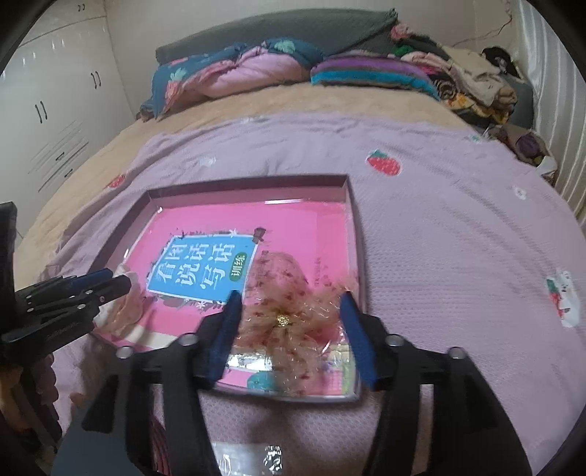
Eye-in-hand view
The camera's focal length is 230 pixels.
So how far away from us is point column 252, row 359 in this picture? 16 centimetres
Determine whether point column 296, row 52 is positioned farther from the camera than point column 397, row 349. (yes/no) yes
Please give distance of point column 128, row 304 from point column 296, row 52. 124 centimetres
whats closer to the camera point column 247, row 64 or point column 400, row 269 point column 400, row 269
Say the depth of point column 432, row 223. 23 centimetres
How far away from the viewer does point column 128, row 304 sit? 17 centimetres
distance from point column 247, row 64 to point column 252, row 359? 129 centimetres
